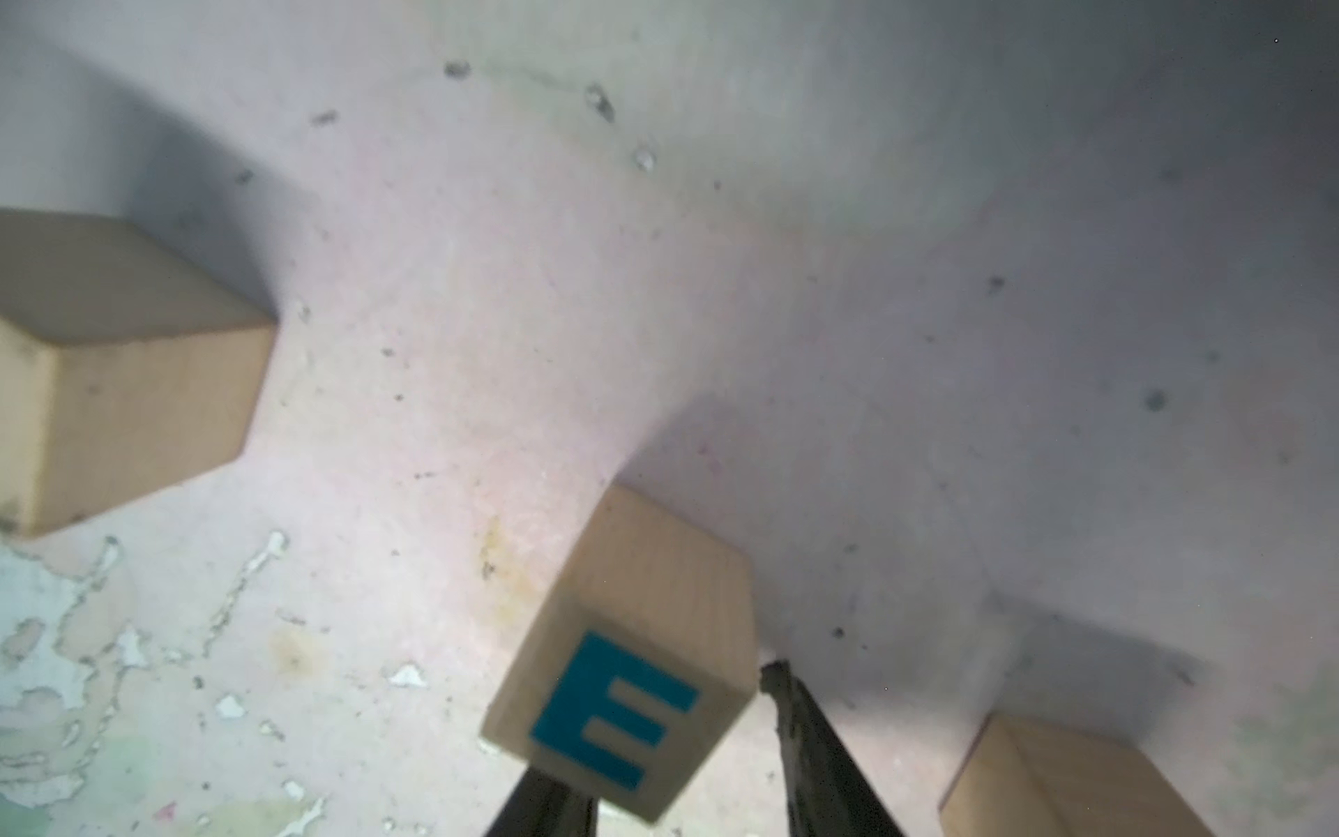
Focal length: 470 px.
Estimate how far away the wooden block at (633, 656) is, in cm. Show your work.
True size ≈ 2.8 cm
Endpoints: (541, 605), (738, 714)
Size in the image = sqrt((738 - 541)^2 + (714 - 605)^2) = 225 px
Distance = focal length * true size / size in the image = 470 * 2.8 / 225 = 5.8 cm
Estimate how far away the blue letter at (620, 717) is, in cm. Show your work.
True size ≈ 1.5 cm
Endpoints: (558, 682), (660, 739)
Size in the image = sqrt((660 - 558)^2 + (739 - 682)^2) = 117 px
Distance = focal length * true size / size in the image = 470 * 1.5 / 117 = 6.0 cm
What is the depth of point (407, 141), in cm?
6.9
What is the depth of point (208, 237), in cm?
7.6
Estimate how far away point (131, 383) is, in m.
0.062
